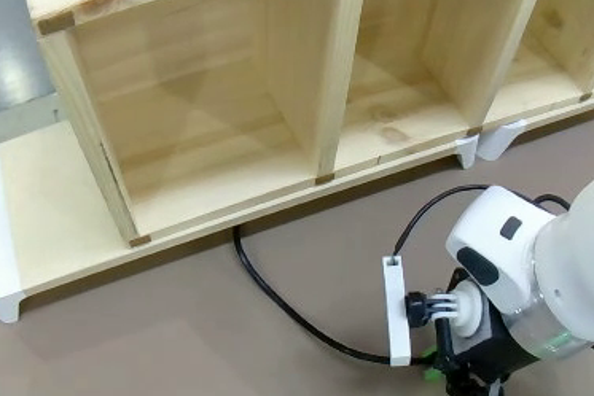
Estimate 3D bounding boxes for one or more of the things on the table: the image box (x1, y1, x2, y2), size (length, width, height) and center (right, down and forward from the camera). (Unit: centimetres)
- wooden board: [40, 32, 140, 240]; [4.0, 2.1, 31.3]; [-14.3, -0.1, 44.2] cm

